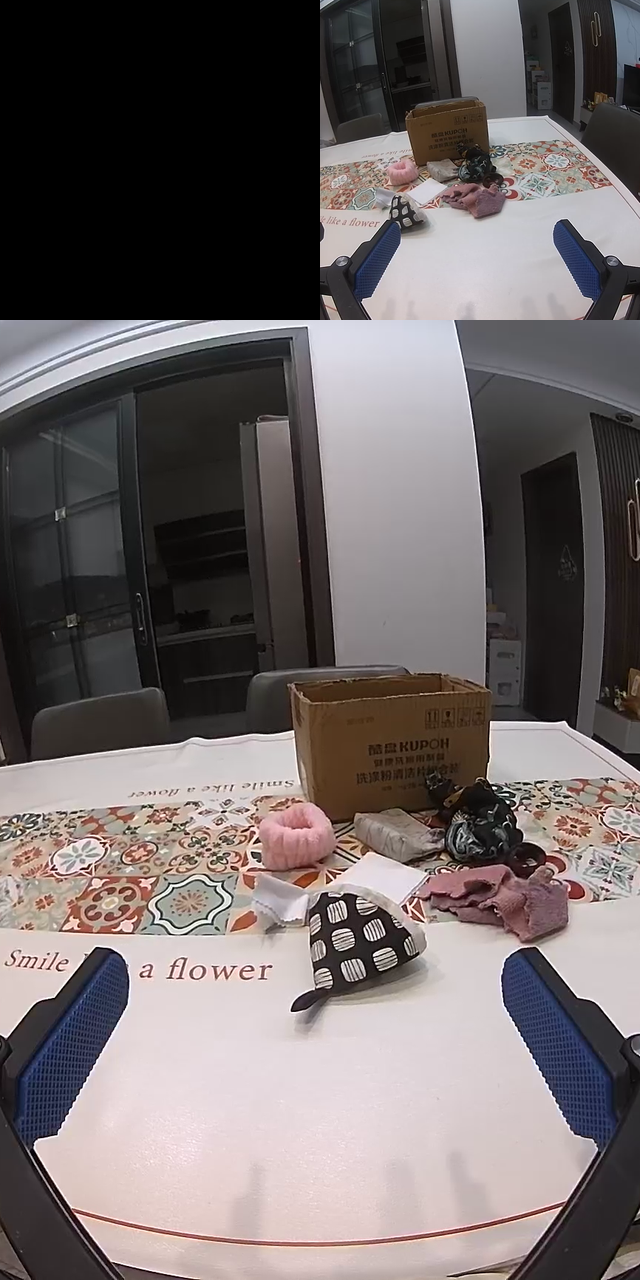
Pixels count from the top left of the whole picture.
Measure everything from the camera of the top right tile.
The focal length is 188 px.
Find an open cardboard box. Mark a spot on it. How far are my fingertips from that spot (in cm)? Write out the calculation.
Where the fingertips would meet: at (478, 218), depth ~ 12.9 cm
Open cardboard box: at (448, 136), depth ~ 52.9 cm
Ahead = object depth - fingertip depth = 52.9 - 12.9 = 40.0 cm
Right of the fingertips ~ -8.3 cm
Down from the fingertips ~ -12.1 cm
Distance = sqrt(ahead**2 + right**2 + down**2) = sqrt(40.0**2 + (-8.3)**2 + (-12.1)**2) = 42.6 cm
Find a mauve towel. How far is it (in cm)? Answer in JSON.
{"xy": [477, 199], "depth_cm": 36.6}
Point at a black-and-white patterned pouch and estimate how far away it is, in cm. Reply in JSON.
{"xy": [407, 211], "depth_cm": 33.2}
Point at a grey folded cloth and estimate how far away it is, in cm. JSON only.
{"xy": [442, 170], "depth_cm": 49.1}
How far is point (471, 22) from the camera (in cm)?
125.9
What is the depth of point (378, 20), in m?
1.23
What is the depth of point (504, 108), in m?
1.67
